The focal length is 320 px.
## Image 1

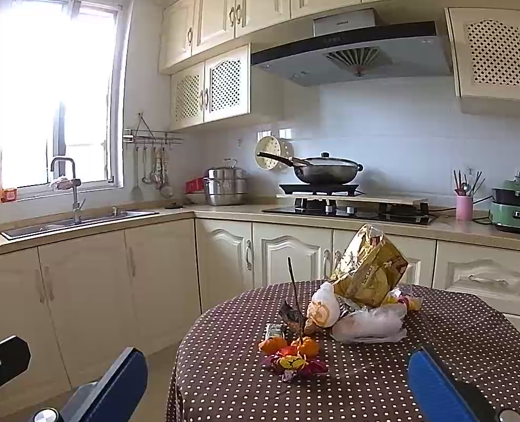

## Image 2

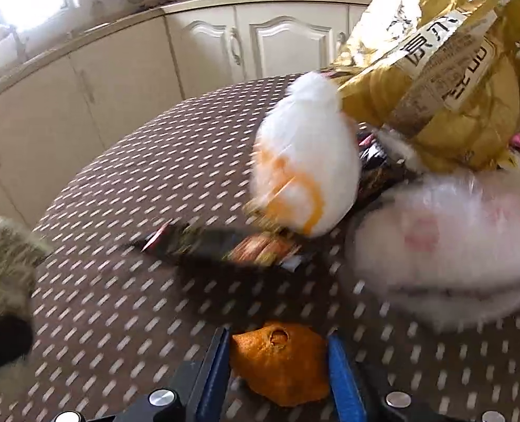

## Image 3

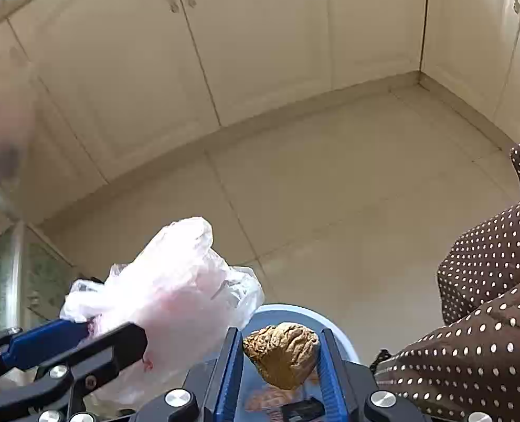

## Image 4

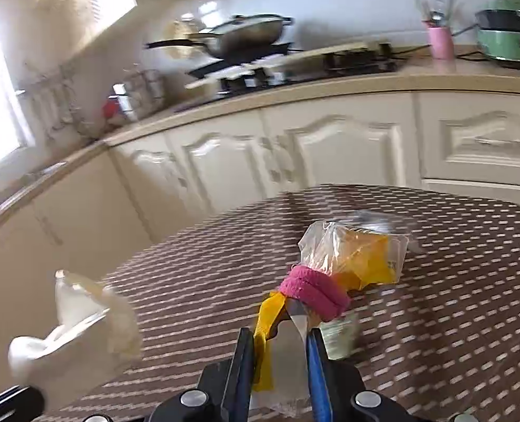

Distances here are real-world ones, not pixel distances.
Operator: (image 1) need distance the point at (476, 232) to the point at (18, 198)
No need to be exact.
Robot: approx. 2.2 m
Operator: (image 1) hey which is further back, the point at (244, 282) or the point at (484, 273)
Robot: the point at (244, 282)
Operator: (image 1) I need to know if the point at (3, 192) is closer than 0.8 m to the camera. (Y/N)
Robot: N
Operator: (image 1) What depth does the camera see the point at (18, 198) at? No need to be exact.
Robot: approx. 1.5 m
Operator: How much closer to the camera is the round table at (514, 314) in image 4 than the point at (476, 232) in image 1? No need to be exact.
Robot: 0.8 m
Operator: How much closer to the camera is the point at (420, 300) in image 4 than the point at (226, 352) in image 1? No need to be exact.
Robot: 0.2 m
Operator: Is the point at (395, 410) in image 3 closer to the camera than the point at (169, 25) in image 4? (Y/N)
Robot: Y
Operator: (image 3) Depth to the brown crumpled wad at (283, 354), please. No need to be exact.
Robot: approx. 0.1 m
